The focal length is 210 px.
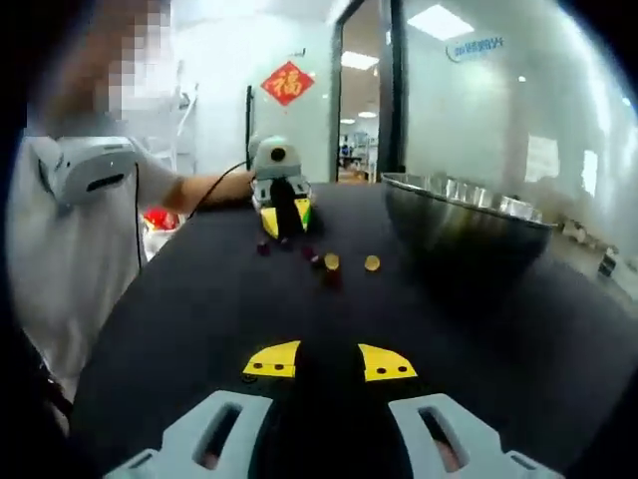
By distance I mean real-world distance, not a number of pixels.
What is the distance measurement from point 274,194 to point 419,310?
272 mm

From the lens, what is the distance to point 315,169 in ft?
5.861

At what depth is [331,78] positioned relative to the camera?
1.440 meters

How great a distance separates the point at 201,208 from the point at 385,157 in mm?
779

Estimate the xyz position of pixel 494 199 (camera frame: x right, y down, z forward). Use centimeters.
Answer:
(21.6, -5.9, 20.6)

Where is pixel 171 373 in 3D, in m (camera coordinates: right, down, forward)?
(-0.095, 0.078, 0.082)

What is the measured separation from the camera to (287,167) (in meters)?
0.330

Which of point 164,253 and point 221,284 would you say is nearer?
point 221,284

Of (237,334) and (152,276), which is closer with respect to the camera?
(237,334)

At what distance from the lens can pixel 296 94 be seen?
148.3cm

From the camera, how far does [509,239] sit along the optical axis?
0.105m

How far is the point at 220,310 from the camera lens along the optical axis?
14.4 cm

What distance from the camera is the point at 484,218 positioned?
110 millimetres

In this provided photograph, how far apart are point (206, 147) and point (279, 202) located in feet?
6.153

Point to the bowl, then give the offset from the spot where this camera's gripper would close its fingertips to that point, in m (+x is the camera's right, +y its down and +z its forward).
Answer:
[460,215], offset (0.078, -0.075, -0.006)

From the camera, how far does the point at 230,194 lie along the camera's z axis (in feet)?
1.375

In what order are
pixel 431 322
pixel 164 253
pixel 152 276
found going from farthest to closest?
pixel 164 253, pixel 152 276, pixel 431 322

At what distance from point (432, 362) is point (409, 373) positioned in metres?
0.054
